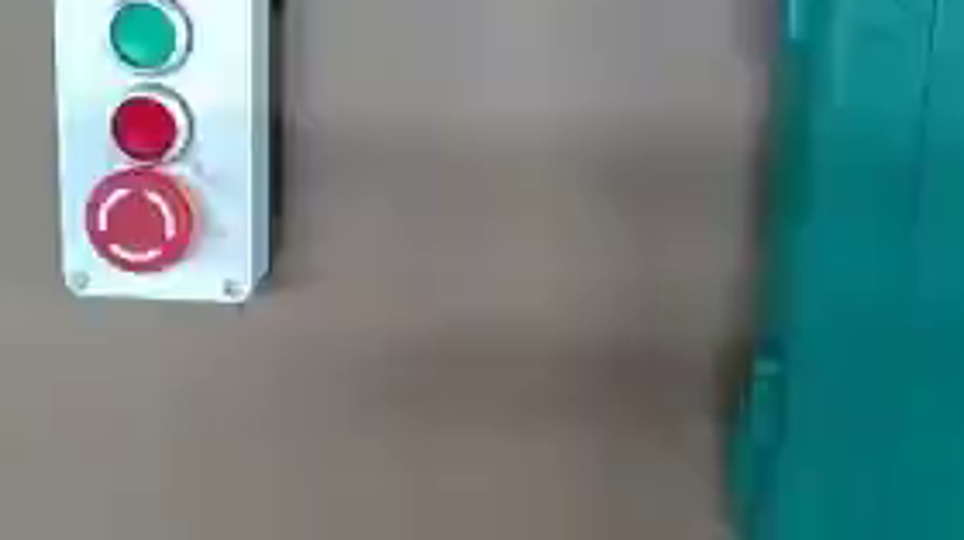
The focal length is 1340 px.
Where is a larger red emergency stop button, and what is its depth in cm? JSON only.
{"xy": [139, 208], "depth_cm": 48.1}
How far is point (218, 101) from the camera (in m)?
0.485
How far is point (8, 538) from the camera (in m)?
0.600
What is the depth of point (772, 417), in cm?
52.6
